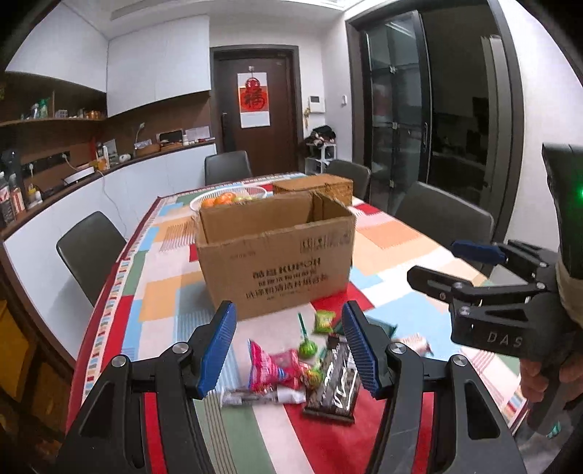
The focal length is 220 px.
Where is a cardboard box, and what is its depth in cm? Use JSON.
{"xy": [278, 252], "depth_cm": 30.1}
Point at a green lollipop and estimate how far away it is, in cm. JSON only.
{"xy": [308, 348], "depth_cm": 27.6}
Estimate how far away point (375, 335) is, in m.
0.089
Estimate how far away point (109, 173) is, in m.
1.242
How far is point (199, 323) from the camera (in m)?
0.343
